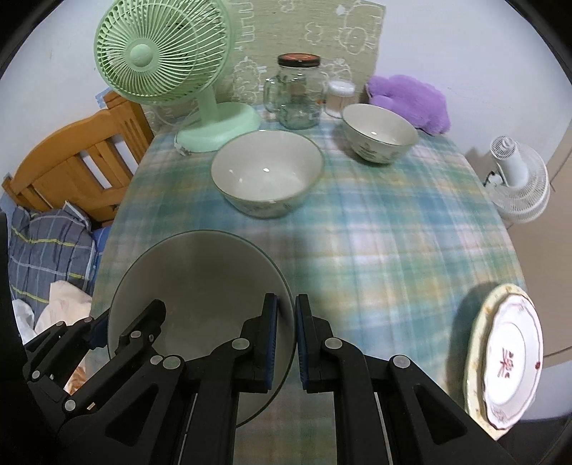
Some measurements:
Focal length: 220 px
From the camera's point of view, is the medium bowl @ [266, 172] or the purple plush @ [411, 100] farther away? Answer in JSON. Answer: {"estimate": "purple plush"}
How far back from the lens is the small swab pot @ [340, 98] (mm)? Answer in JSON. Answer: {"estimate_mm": 356}
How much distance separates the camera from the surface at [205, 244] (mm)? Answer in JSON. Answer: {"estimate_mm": 139}
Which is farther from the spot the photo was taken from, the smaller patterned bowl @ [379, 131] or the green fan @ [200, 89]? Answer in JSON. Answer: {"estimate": "smaller patterned bowl"}
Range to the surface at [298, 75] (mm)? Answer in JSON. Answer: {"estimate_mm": 277}
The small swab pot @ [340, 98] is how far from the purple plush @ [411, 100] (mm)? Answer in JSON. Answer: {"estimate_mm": 164}
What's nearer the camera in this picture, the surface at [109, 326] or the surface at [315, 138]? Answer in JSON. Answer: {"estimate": "surface at [109, 326]"}
